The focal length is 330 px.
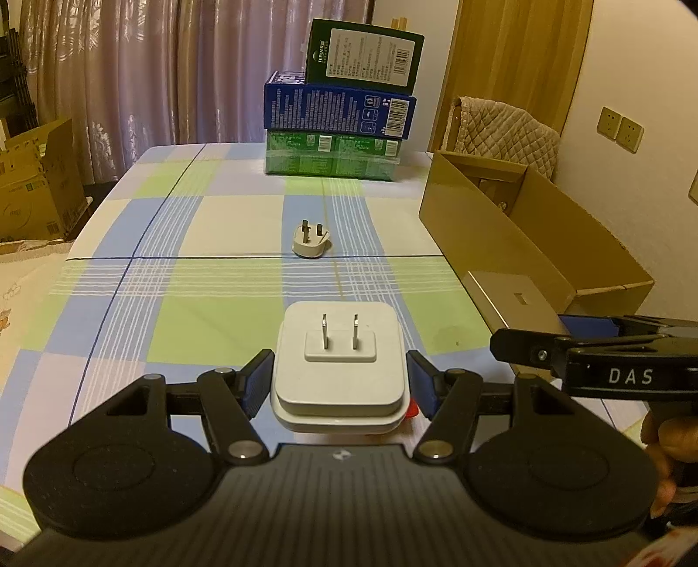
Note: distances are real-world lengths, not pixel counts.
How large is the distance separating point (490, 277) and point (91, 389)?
1.207 feet

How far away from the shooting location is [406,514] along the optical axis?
0.043 m

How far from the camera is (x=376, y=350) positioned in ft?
0.440

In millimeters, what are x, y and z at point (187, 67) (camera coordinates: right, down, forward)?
(-689, -930, 1109)

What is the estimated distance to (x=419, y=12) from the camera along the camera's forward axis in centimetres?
76.1

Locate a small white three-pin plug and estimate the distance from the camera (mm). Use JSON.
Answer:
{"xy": [310, 241], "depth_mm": 434}

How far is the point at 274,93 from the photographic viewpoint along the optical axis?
502 millimetres

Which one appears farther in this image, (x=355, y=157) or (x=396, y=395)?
(x=355, y=157)

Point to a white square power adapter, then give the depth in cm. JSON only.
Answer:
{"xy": [340, 362], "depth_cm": 13.1}

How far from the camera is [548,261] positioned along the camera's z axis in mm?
269

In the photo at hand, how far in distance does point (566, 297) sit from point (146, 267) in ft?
1.597

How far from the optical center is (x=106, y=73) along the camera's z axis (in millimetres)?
1028

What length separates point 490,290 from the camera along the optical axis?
194 mm

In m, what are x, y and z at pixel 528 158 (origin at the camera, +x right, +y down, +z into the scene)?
(0.563, -0.360, 0.828)

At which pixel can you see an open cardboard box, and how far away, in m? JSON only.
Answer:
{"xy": [536, 227], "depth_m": 0.522}

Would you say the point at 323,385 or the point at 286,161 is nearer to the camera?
the point at 323,385

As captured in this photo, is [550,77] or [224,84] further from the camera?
[224,84]

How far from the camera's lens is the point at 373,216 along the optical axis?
1.770 ft

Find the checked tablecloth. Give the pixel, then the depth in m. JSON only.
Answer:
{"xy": [209, 279], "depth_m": 0.383}

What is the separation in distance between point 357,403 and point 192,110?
158.9 centimetres

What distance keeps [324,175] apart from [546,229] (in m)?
0.438
